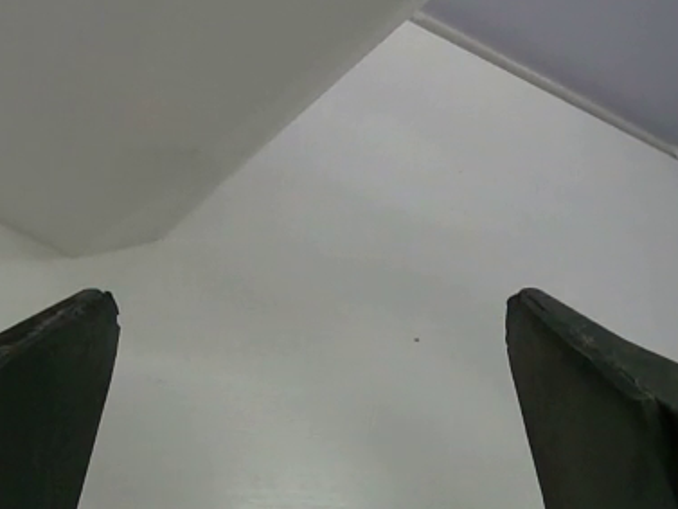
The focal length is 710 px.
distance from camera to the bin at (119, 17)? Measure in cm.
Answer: 24.5
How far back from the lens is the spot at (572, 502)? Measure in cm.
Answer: 11.4
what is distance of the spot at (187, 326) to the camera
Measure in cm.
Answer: 44.7
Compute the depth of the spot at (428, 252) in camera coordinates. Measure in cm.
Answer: 60.8
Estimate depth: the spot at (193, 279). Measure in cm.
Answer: 46.5
